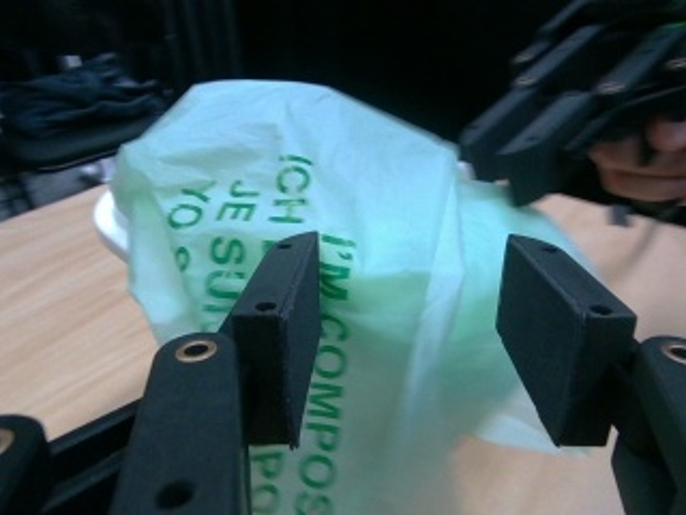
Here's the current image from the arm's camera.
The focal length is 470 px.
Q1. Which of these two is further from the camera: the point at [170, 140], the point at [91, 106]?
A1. The point at [91, 106].

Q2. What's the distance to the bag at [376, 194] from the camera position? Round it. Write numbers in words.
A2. Five inches.

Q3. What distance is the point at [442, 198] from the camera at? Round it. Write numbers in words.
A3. Five inches.

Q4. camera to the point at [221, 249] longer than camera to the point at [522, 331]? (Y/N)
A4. Y.

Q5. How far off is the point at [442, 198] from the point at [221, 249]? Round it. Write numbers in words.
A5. Three inches.

